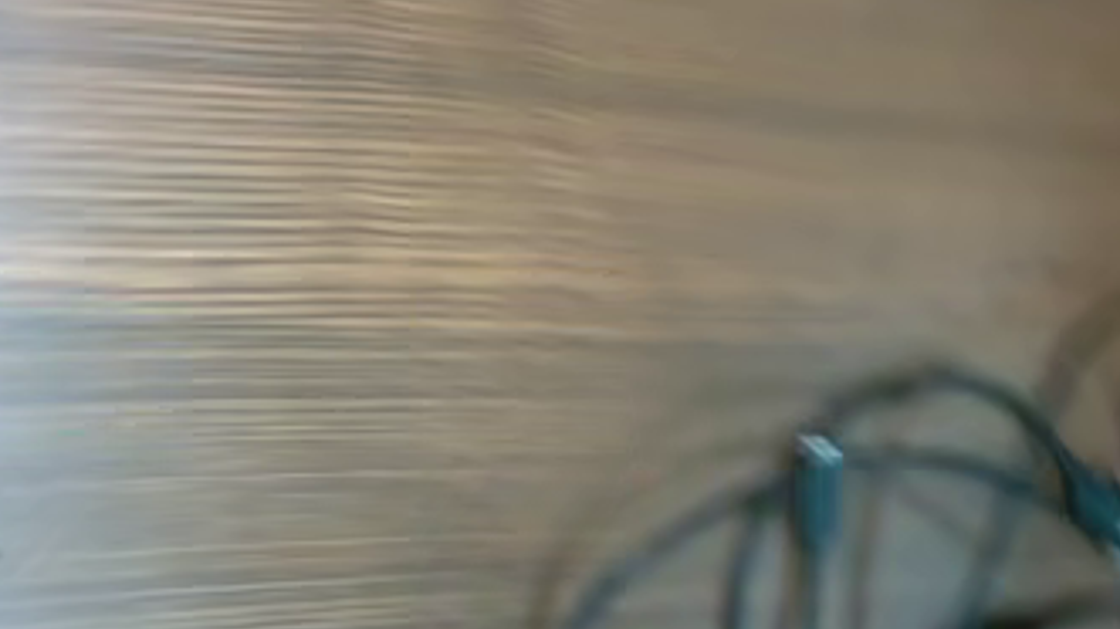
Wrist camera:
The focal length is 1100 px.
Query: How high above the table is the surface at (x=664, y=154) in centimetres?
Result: 0.0 cm
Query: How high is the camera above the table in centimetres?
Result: 24.9 cm
